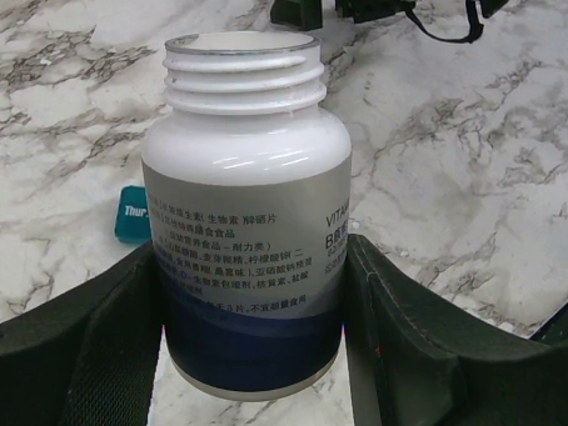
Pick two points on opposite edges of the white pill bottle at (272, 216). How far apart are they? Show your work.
Actual size ≈ 4.6 cm
Opposite edges: (150, 216), (347, 216)
Size in the image = 347 − 150 = 197 px
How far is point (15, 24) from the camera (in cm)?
41.2
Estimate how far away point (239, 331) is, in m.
0.113
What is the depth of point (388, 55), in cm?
50.6
